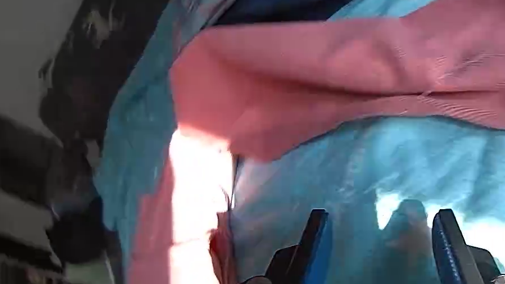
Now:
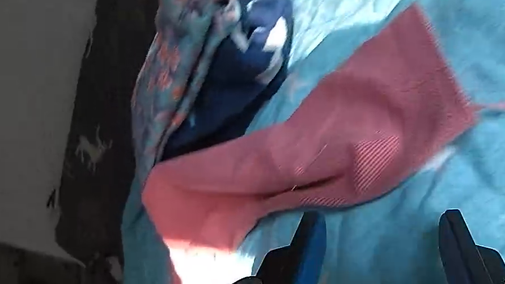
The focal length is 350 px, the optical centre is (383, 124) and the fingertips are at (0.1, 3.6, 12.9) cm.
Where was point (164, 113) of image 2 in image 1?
out of view
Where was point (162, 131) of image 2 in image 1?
out of view
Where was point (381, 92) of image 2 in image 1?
out of view
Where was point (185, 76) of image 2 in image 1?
out of view
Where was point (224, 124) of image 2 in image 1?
[315, 1]
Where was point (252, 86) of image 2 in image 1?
out of view
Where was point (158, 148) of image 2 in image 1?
[217, 8]
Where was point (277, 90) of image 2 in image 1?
out of view
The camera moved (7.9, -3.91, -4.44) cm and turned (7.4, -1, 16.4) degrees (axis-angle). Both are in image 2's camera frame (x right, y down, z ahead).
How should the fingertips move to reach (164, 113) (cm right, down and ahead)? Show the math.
In image 1: out of view, so can't triangulate
Depth: about 24.9 cm
Right of the camera: about -18.1 cm
Down from the camera: about -1.0 cm
From the fingertips = (right, down, depth) - fingertips = (-18.1, -1.0, 24.9) - (0.1, 3.6, 12.9) = (-18.2, -4.6, 12.0) cm
Would closing now pinch that exact spot? no
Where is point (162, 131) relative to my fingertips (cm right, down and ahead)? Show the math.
In image 1: out of view, so can't triangulate
Depth: about 25.4 cm
Right of the camera: about -18.7 cm
Down from the camera: about 0.5 cm
From the fingertips = (right, down, depth) - fingertips = (-18.7, 0.5, 25.4) - (0.1, 3.6, 12.9) = (-18.8, -3.1, 12.5) cm
Would closing now pinch that exact spot? no
